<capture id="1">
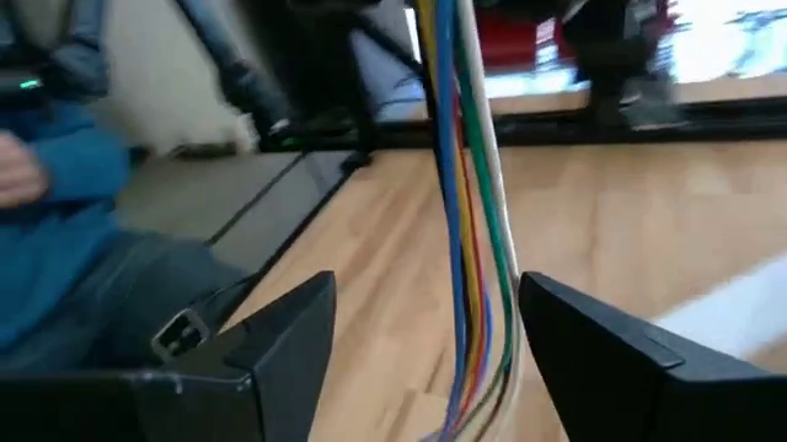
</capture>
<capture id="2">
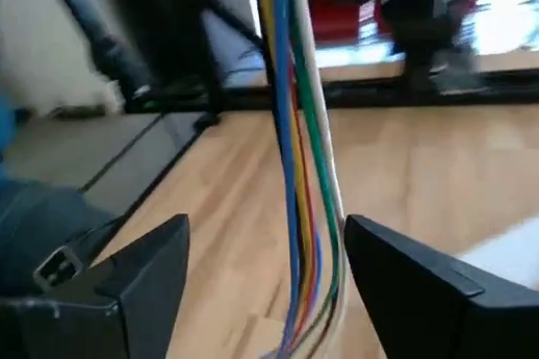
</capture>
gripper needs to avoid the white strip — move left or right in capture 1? Left
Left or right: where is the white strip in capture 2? Right
